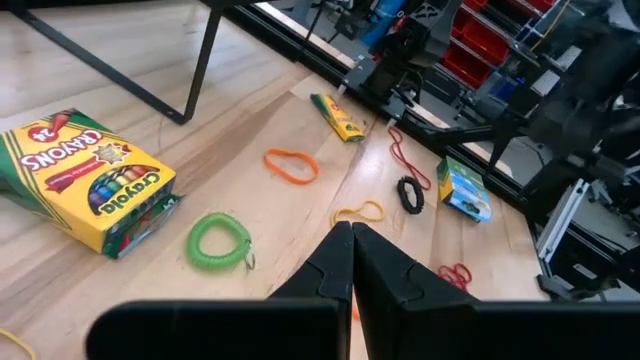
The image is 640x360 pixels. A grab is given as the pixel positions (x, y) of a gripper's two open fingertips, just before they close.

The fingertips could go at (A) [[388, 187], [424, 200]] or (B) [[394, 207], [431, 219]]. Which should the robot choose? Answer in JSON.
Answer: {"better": "A", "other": "slips"}

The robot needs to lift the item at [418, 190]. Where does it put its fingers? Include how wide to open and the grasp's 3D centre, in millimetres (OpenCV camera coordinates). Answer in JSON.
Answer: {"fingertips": [[383, 181], [430, 209]], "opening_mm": 76, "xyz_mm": [114, 17, 438]}

